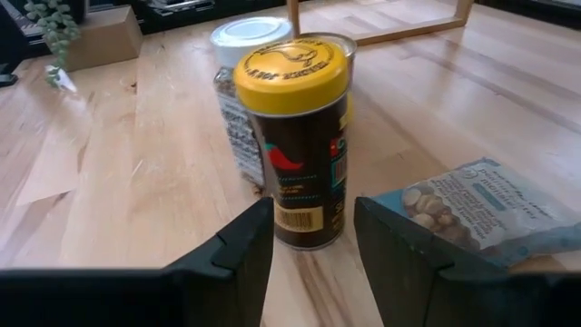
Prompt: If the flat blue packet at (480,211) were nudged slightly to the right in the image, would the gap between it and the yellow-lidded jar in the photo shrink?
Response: no

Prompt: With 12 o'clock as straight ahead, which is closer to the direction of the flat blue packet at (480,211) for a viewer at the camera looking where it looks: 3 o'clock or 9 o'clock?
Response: 3 o'clock

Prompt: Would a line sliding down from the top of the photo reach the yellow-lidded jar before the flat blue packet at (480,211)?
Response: yes

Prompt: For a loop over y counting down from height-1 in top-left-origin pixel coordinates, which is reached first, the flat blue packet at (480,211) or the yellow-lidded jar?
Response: the flat blue packet

